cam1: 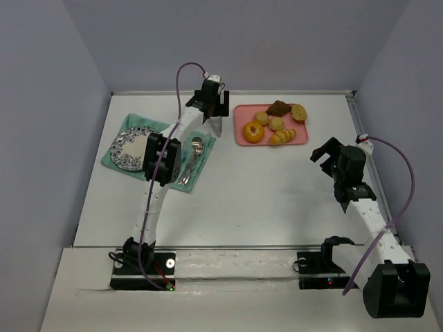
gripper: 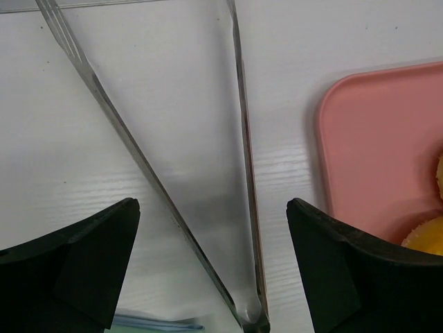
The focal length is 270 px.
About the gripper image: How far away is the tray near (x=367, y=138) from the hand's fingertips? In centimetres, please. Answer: ~13.2 centimeters
